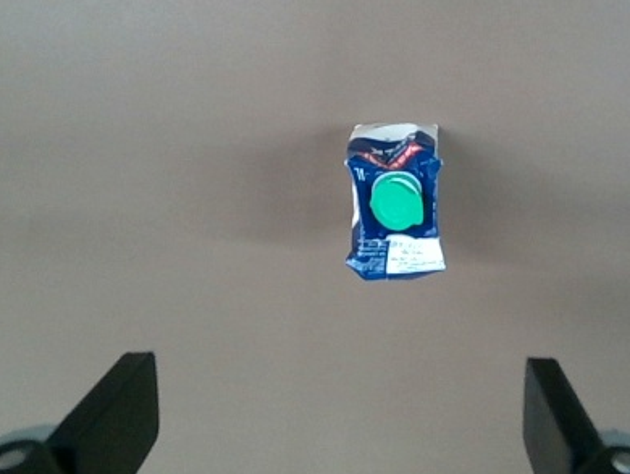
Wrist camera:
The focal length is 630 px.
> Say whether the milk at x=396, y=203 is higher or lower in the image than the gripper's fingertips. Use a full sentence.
The milk at x=396, y=203 is higher in the image.
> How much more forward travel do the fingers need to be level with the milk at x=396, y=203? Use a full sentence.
The approach-axis offset between the TCP and the milk at x=396, y=203 is 227 mm.
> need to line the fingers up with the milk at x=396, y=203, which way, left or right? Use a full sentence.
In this image, the milk at x=396, y=203 sits on the gripper's right.
